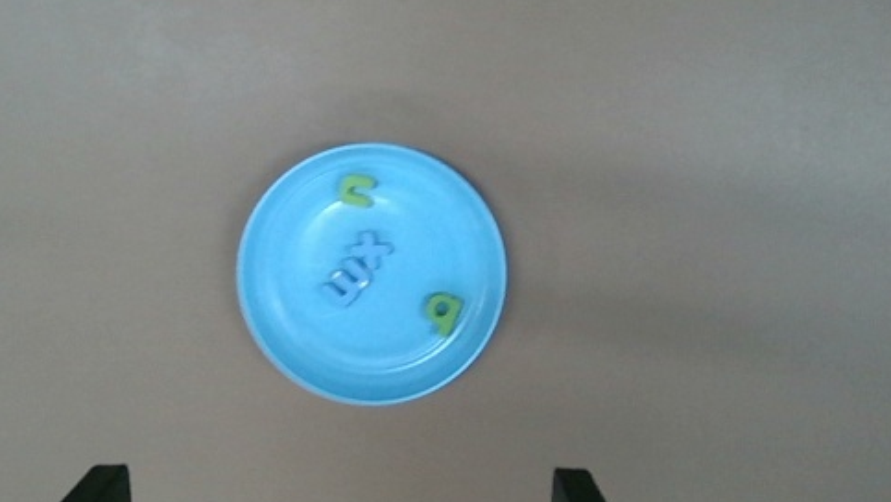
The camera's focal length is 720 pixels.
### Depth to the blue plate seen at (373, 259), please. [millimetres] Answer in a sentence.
The depth of the blue plate seen at (373, 259) is 546 mm.

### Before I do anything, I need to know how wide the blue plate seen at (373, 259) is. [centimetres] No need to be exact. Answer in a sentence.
The blue plate seen at (373, 259) has a width of 20 cm.

